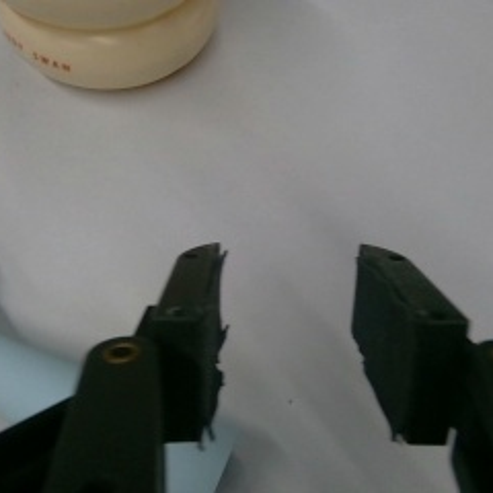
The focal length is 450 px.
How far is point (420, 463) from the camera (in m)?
0.150
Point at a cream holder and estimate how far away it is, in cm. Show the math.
Position in the image: (122, 56)
Endpoints: (15, 45), (202, 45)
Size in the image = 202 - 15 = 187 px
Real size ≈ 8.1 cm
Distance from the camera = focal length * real size / size in the image = 450 * 8.1 / 187 = 19.5 cm
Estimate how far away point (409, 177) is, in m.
0.201
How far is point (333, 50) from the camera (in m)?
0.232
